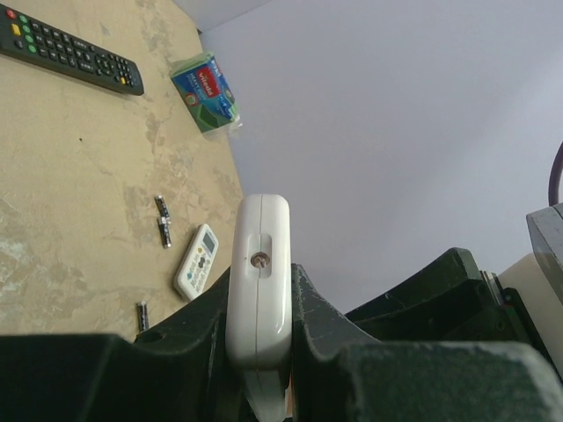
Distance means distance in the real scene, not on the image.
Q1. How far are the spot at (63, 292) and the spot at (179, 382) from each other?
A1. 32.5 centimetres

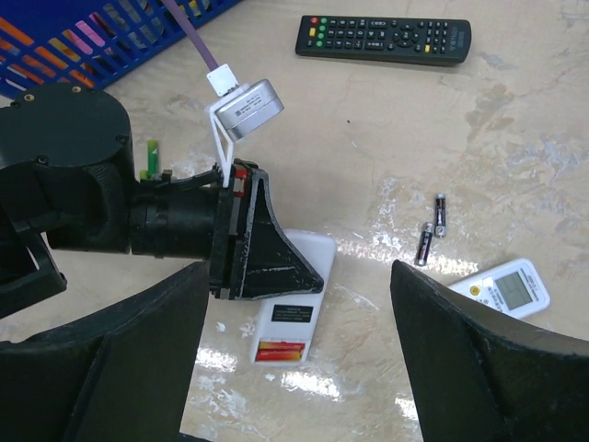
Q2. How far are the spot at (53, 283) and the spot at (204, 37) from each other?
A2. 34.2 centimetres

